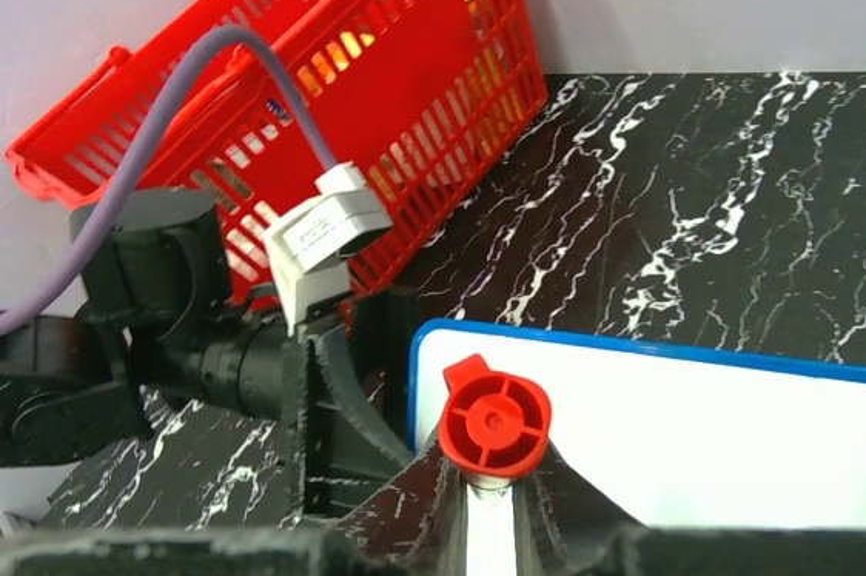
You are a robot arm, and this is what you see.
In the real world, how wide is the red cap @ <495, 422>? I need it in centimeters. Width-wise, the red cap @ <495, 422> comes in at 1.6 centimeters.
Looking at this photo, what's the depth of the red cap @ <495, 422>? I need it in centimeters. Seen from the camera, the red cap @ <495, 422> lies at a depth of 9.4 centimeters.
